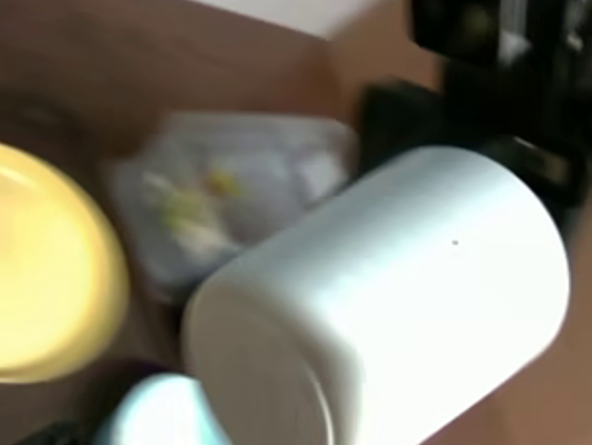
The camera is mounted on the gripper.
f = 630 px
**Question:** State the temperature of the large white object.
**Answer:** Can't tell from the photo

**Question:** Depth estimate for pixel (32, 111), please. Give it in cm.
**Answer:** 55.7 centimeters

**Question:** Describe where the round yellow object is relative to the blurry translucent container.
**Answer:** The round yellow object is to the left of the translucent container.

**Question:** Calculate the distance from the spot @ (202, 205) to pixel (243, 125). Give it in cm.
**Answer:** 9.4 centimeters

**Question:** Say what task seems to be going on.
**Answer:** Holding or moving a white cylinder

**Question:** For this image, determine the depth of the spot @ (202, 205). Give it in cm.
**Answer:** 59.2 centimeters

